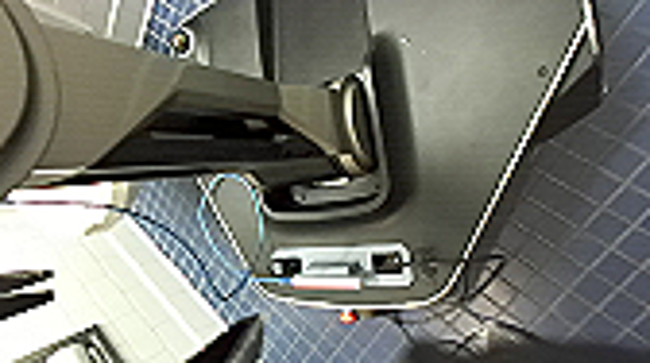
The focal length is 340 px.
How far back from the lens is pixel (624, 40)? Roughly is fine.
Answer:
The camera sees pixel (624, 40) at a depth of 21 in.
Pixel (593, 36) is how far from the camera? Roughly is fine.
Answer:
Pixel (593, 36) appears at a camera distance of 13 in.
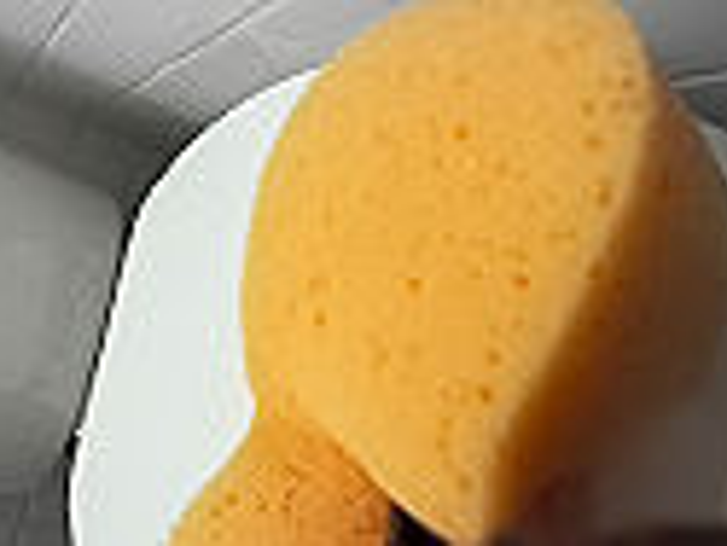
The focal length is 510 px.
How far back from the lens is pixel (706, 37)? Roughly is fine.
Answer:
The camera sees pixel (706, 37) at a depth of 9 in.
Pixel (14, 450) is how far from the camera? Roughly is fine.
Answer:
Pixel (14, 450) appears at a camera distance of 19 in.
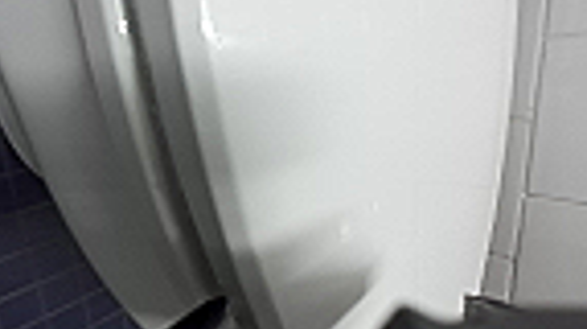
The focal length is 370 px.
How far back from the lens is pixel (548, 285)? Roughly is fine.
Answer:
The camera sees pixel (548, 285) at a depth of 16 in.
Pixel (527, 224) is how far from the camera? Roughly is fine.
Answer:
Pixel (527, 224) appears at a camera distance of 16 in.
